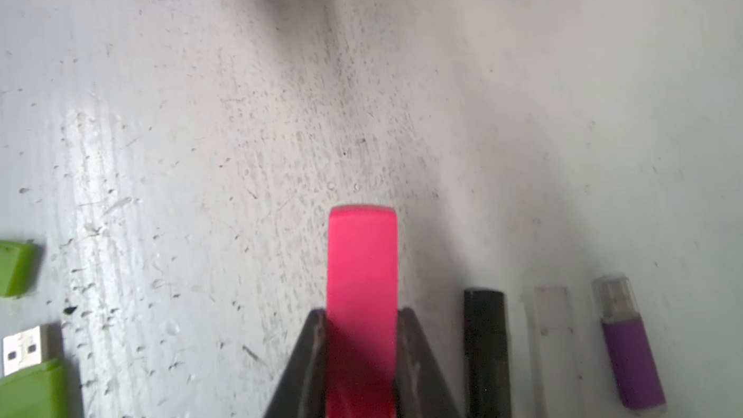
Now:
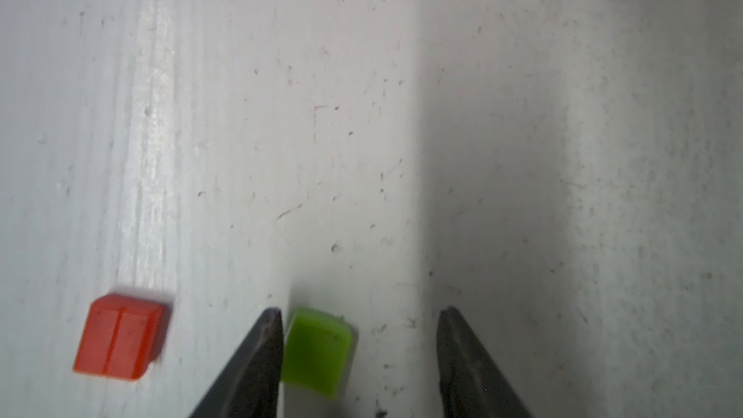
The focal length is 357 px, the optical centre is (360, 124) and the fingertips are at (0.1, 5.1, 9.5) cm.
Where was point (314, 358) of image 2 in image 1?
out of view
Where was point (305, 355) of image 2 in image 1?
out of view
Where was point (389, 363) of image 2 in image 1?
[77, 267]
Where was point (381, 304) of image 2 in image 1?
[67, 224]
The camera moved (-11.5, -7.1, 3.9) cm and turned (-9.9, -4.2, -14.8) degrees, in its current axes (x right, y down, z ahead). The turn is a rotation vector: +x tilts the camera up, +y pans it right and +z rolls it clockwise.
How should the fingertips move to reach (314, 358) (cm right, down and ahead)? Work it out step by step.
In image 1: out of view, so can't triangulate
Estimated depth ≈ 10.0 cm
Right of the camera ≈ -1.3 cm
Down from the camera ≈ 6.1 cm
From the fingertips = (right, down, depth) − fingertips = (-1.3, 6.1, 10.0) − (0.1, 5.1, 9.5) = (-1.4, 1.0, 0.5) cm
Is that point where the fingertips would close? maybe
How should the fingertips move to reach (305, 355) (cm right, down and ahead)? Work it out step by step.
In image 1: out of view, so can't triangulate
Estimated depth ≈ 10.0 cm
Right of the camera ≈ -1.5 cm
Down from the camera ≈ 6.0 cm
From the fingertips = (right, down, depth) − fingertips = (-1.5, 6.0, 10.0) − (0.1, 5.1, 9.5) = (-1.6, 0.9, 0.5) cm
Is that point where the fingertips would close? maybe
